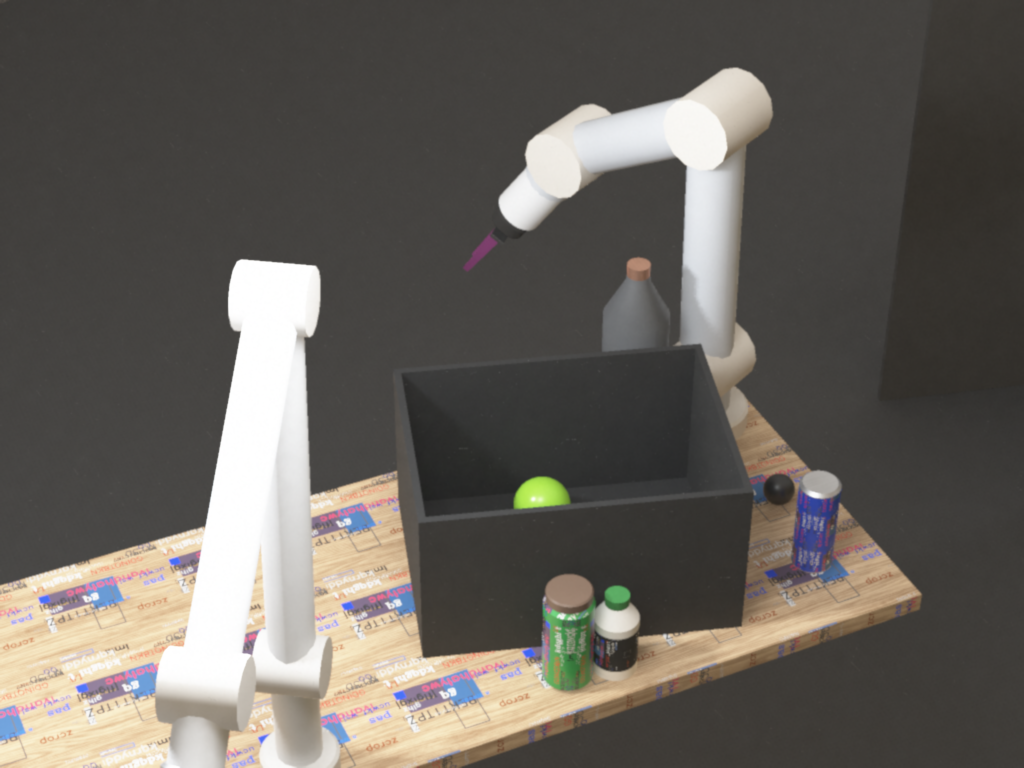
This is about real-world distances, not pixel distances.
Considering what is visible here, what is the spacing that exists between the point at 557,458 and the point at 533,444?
0.140 feet

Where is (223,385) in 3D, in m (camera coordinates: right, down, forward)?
(-0.579, 0.003, 4.337)

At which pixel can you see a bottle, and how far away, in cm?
[616, 636], 257.4 cm

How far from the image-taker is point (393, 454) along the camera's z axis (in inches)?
163.98

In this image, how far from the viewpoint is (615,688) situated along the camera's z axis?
260.9 centimetres

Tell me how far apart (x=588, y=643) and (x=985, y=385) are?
1.980 meters

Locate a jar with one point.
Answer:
(568,632)

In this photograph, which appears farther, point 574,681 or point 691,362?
point 691,362

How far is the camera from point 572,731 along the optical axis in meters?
3.590

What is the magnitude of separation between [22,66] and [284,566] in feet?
11.064

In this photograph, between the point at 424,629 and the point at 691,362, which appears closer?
the point at 424,629

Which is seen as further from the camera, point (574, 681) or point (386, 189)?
point (386, 189)

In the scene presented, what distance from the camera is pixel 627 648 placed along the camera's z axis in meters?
2.591

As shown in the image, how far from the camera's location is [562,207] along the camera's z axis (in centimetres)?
486.3

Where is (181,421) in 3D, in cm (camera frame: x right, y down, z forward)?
(-64.9, 7.4, 424.5)

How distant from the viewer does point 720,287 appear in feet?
9.324

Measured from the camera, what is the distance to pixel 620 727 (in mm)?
3597

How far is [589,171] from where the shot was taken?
2.947 metres

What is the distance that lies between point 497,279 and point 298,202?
1.783ft
